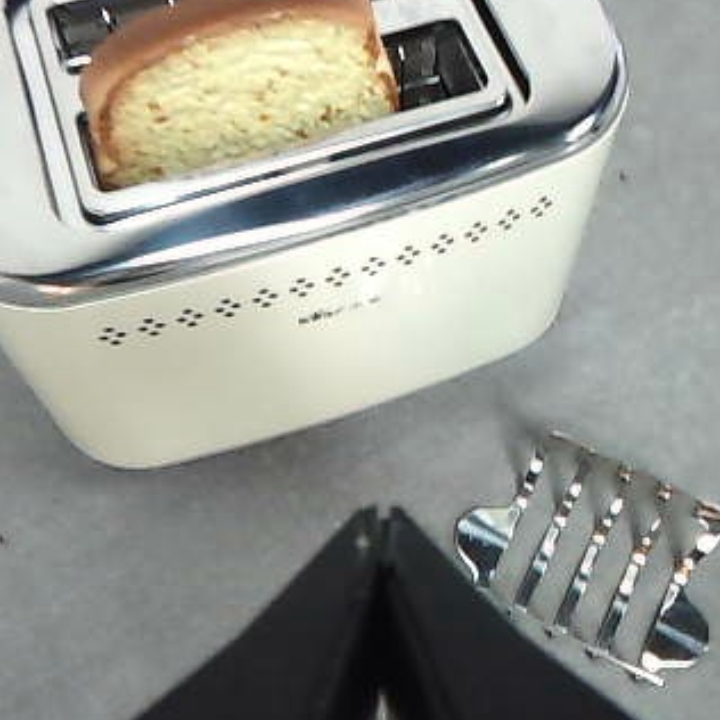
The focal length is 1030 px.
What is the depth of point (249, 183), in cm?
32.8
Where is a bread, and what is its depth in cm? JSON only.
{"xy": [258, 67], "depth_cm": 32.3}
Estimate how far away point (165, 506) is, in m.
0.475
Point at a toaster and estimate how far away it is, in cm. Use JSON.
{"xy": [187, 317], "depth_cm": 34.8}
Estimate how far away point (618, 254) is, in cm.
53.5
